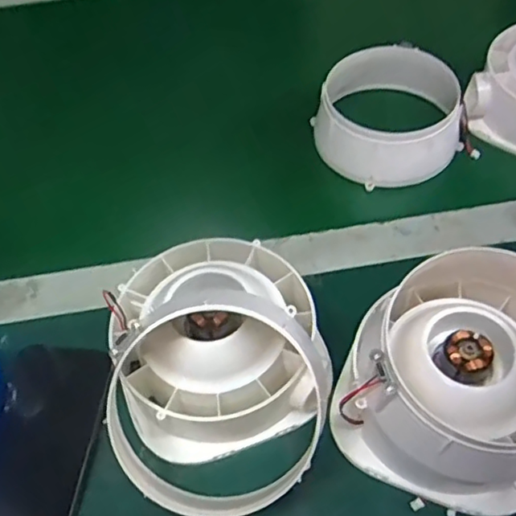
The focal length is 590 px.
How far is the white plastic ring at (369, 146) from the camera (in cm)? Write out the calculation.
Opposite edges: (310, 120), (460, 120)
Physical span ≈ 13.0 cm
Span in the image = 460 - 310 = 150 px
Distance from the camera = focal length · physical span / span in the image = 590 · 13.0 / 150 = 51.1 cm
